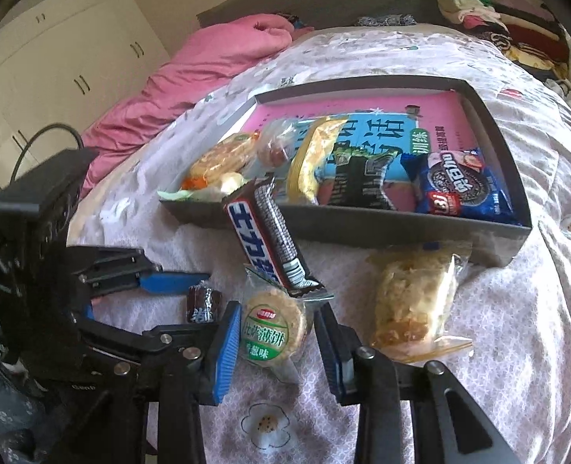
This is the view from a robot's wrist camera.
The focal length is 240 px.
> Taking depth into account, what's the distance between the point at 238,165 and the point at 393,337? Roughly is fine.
The real-world distance between the point at 238,165 and the point at 393,337 is approximately 21 centimeters.
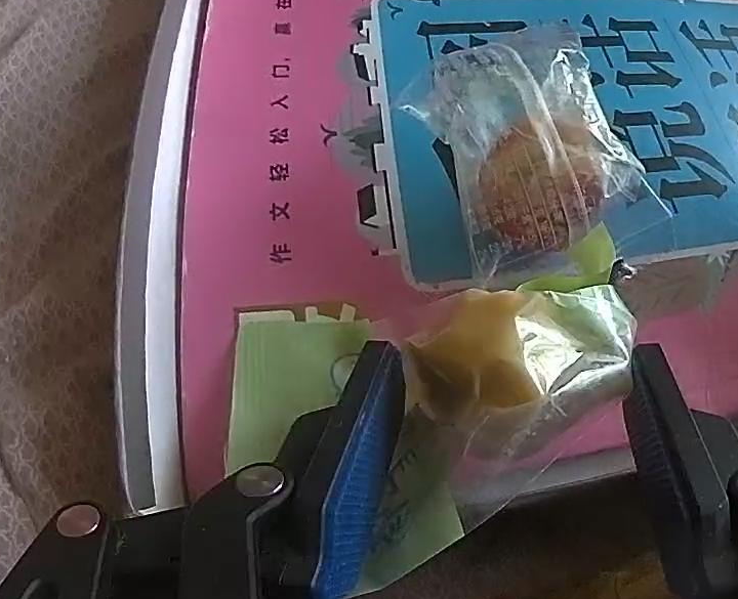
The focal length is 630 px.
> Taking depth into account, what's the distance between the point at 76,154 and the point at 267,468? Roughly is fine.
The real-world distance between the point at 76,154 and the point at 267,468 is approximately 13 centimeters.
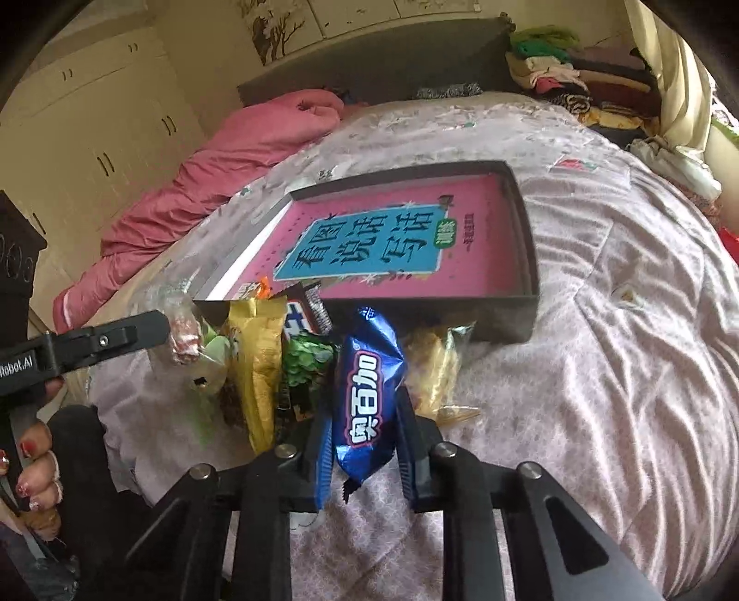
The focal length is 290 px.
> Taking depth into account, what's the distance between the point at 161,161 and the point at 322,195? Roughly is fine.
The real-world distance between the point at 161,161 and the point at 322,195 is approximately 259 centimeters.
